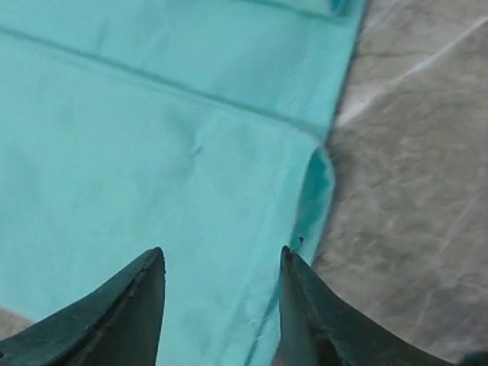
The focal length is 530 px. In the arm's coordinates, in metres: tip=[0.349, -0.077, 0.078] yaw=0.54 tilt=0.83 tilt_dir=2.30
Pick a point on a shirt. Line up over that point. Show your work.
Shirt: pixel (69, 136)
Spot straight below the gripper: (261, 232)
Gap right in the image ≈ -0.085 m
Gap up in the image ≈ 0.041 m
Image right, in the arm's axes = (cos(yaw), sin(yaw)) = (cos(0.54), sin(0.54)) = (0.858, 0.514)
Image up, in the arm's axes = (-sin(yaw), cos(yaw)) = (-0.514, 0.858)
Move = gap right × image right + gap up × image up = -0.085 × (0.858, 0.514) + 0.041 × (-0.514, 0.858) = (-0.094, -0.009) m
Goal = tip + move = (0.349, -0.077) + (-0.094, -0.009) = (0.255, -0.086) m
Distance to move = √((-0.094)² + (-0.009)²) = 0.094 m
Lined up to begin with (within 0.02 m)? 0.094 ≥ 0.02, so no
